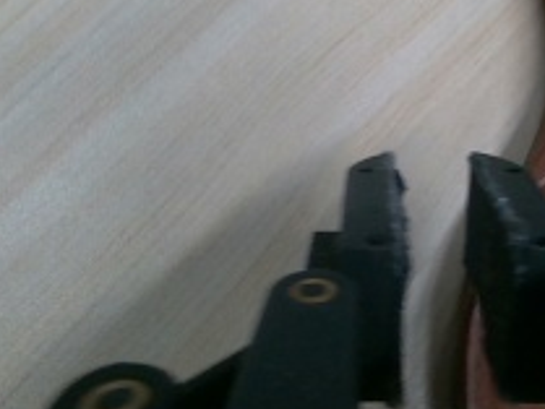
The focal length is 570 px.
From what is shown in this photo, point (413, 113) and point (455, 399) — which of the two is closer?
point (455, 399)

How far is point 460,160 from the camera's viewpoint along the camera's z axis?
13.5 centimetres

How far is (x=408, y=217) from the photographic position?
0.433 feet

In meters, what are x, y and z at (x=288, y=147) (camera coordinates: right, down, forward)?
(0.004, -0.014, 0.134)

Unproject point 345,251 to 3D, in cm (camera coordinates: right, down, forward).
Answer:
(1.0, 0.7, 7.9)

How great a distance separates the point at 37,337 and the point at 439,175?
0.09 meters

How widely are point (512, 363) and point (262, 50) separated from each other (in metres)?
0.09

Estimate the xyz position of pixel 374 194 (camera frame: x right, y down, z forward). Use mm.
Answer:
(17, -2, 91)

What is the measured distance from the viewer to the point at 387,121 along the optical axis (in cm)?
13.6

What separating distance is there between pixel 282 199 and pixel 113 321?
0.141ft

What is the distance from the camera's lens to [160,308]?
0.13m

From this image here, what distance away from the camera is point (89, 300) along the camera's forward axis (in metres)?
0.13

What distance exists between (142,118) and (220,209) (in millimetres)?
27

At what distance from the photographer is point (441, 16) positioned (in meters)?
0.14

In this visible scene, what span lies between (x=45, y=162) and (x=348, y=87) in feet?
0.23

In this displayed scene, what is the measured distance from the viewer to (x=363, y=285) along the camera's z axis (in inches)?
3.09

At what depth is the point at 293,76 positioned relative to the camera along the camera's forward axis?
137 mm

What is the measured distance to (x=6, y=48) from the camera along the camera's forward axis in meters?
0.14

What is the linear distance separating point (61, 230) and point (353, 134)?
6.7cm
